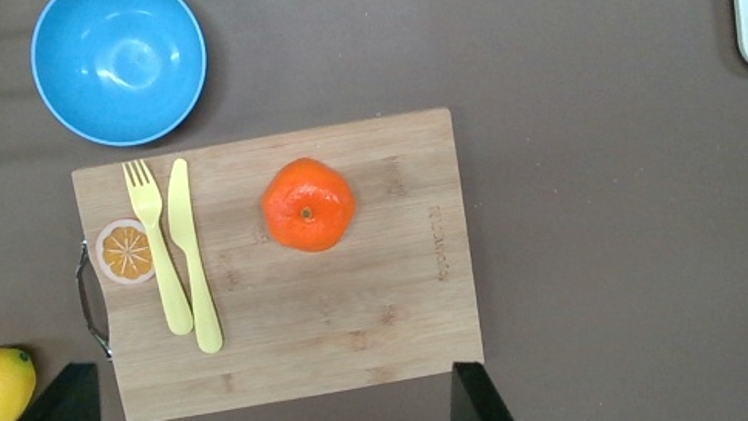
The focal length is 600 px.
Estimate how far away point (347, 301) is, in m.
0.527
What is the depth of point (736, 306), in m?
0.554
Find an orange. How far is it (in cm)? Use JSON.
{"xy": [307, 204], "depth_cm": 45.9}
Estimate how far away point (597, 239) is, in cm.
54.3
